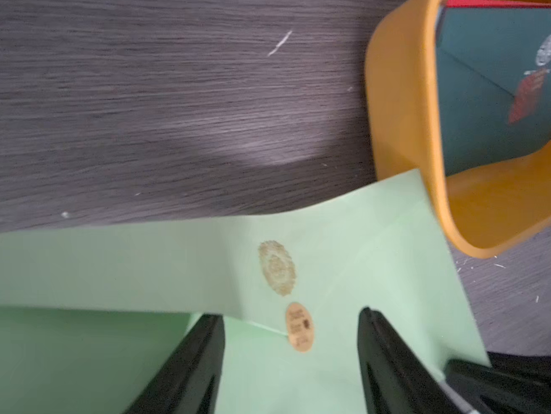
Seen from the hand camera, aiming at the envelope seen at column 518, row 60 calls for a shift up.
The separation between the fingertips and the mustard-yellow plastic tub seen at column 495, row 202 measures 20.9 cm.
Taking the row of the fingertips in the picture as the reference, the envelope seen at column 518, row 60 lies above it.
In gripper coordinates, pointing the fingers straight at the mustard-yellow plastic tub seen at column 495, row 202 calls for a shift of 16.6 cm to the right and 3.3 cm down.
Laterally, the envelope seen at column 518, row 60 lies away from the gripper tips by 15.5 cm to the right.
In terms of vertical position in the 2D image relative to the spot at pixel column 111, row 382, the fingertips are further up.
